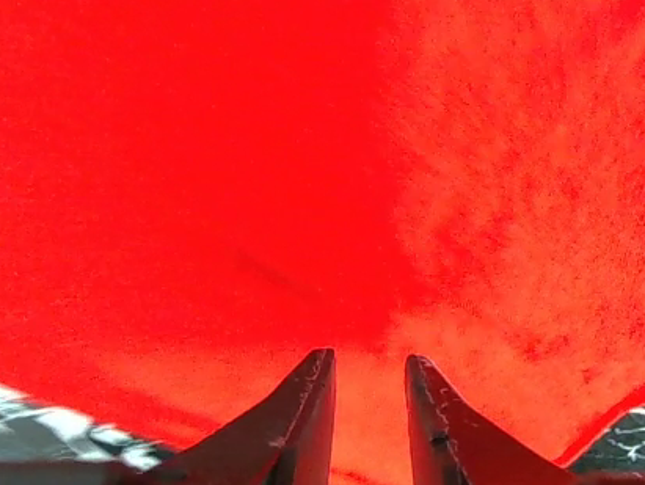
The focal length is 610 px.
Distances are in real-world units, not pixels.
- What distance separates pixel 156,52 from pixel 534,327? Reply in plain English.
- The direct distance between pixel 156,52 and pixel 534,327 works out to 11.8 cm.
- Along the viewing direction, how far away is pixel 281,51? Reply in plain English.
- Pixel 281,51 lies at roughly 11.8 cm from the camera.
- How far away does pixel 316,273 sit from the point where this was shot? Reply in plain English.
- Pixel 316,273 appears at a camera distance of 15.4 cm.
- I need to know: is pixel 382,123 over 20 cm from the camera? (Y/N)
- N.
